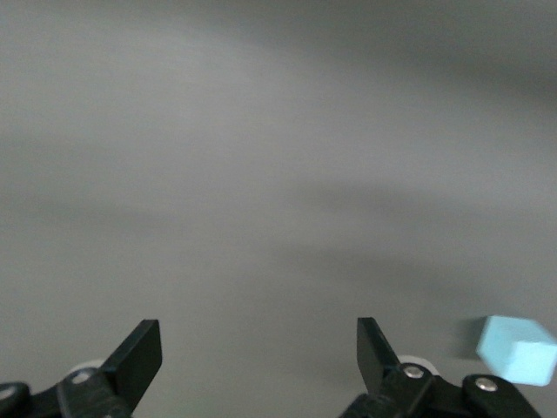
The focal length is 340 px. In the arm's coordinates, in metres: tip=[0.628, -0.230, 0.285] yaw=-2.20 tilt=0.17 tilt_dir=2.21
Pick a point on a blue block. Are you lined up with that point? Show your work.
Blue block: at (516, 348)
Going straight down, the gripper lands at: (283, 207)
Gap right in the picture ≈ 0.294 m
Gap up in the picture ≈ -0.174 m
Picture right, in the arm's axes = (cos(yaw), sin(yaw)) = (cos(-2.20), sin(-2.20)) = (-0.589, -0.808)
Picture up, in the arm's axes = (-sin(yaw), cos(yaw)) = (0.808, -0.589)
Move = gap right · picture right + gap up · picture up = 0.294 · (-0.589, -0.808) + (-0.174) · (0.808, -0.589) = (-0.314, -0.135) m
New position = tip + move = (0.628, -0.230) + (-0.314, -0.135) = (0.314, -0.365) m
Length of the move = √((-0.314)² + (-0.135)²) = 0.342 m
Lined up (within 0.02 m)? 0.342 ≥ 0.02, so no
